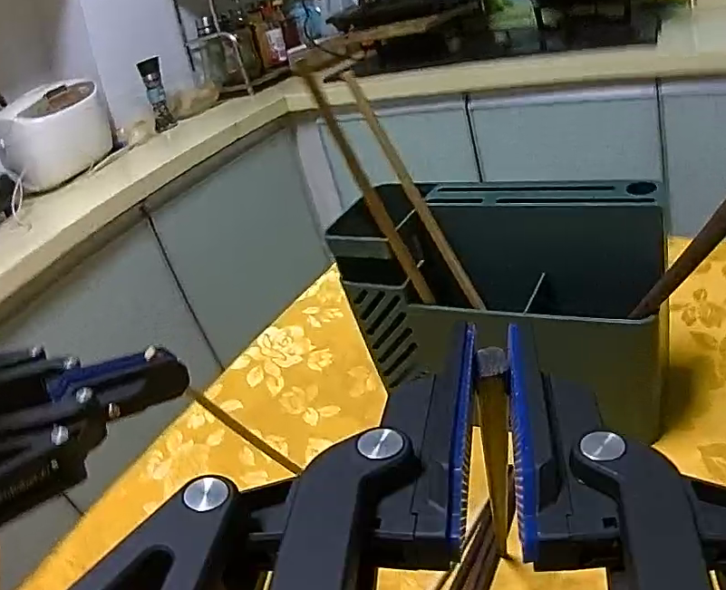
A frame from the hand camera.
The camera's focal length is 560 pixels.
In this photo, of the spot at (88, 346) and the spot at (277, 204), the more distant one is the spot at (277, 204).
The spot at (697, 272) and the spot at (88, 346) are 0.882m apart.
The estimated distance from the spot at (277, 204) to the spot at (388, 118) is 0.321m.
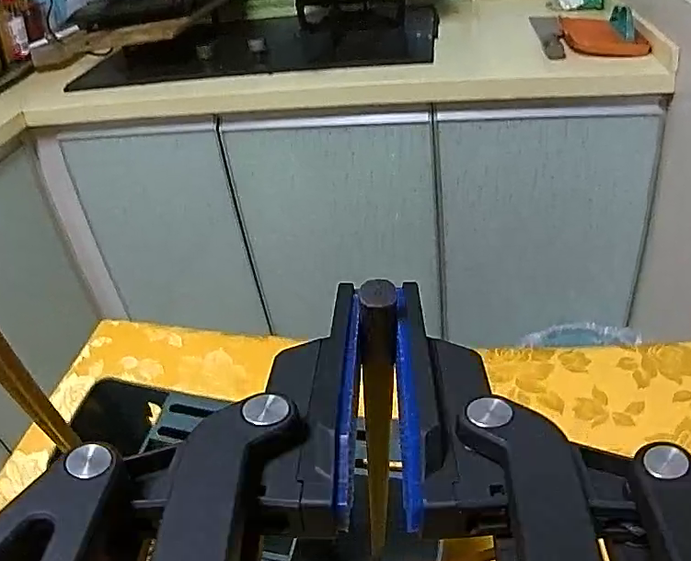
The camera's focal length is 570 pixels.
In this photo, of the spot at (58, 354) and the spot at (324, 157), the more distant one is the spot at (58, 354).
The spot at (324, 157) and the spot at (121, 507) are 0.881m apart.
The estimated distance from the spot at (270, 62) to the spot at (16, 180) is 0.568m.
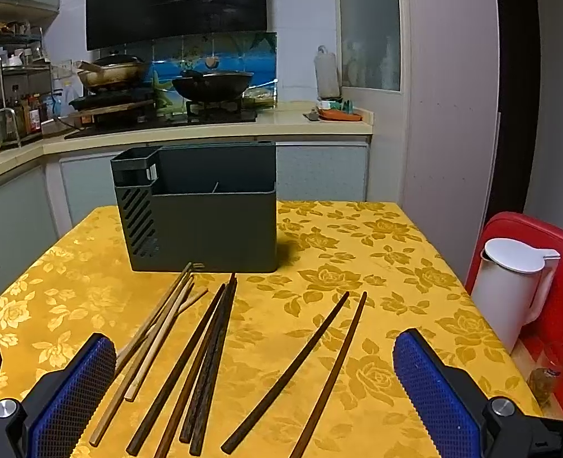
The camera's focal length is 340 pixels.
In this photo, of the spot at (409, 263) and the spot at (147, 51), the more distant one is the spot at (147, 51).
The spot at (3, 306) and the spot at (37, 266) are 0.113m apart.
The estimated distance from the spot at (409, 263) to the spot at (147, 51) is 1.530m.
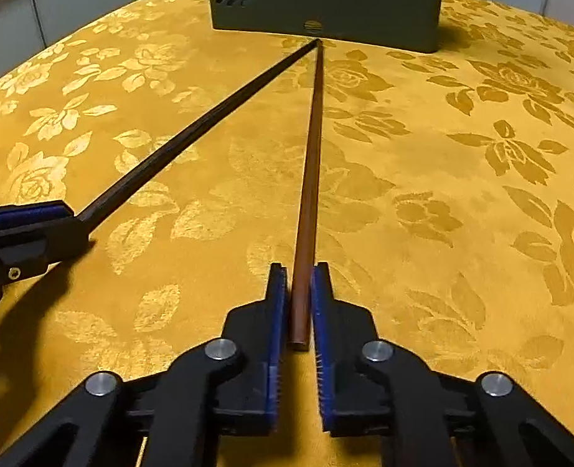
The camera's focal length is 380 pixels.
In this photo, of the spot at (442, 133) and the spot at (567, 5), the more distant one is the spot at (567, 5).
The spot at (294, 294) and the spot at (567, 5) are 0.921m apart.
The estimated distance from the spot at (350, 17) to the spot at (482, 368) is 0.274m.
